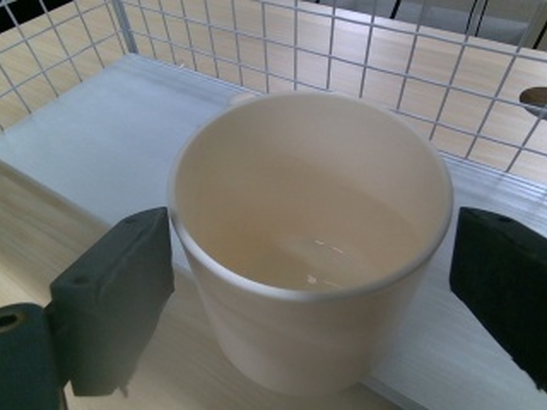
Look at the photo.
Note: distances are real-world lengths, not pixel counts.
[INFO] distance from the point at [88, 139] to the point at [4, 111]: 0.12 m
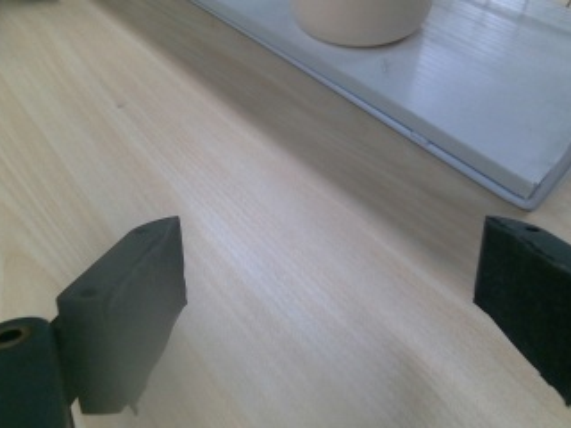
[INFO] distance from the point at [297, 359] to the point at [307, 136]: 0.11 m
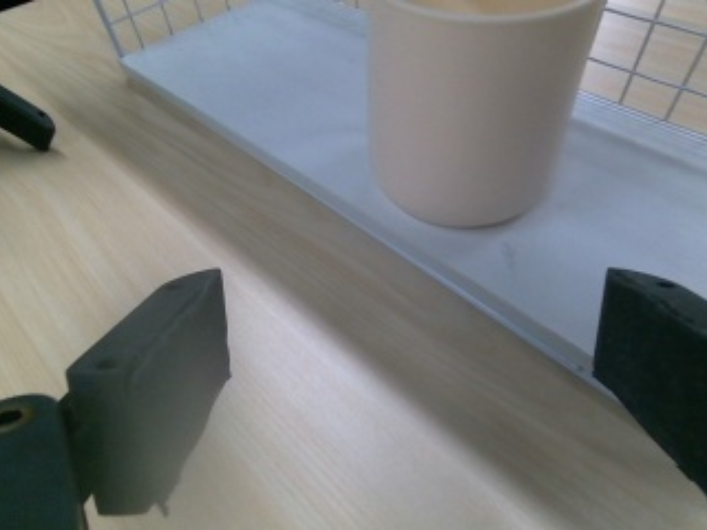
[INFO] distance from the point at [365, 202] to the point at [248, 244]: 0.06 m
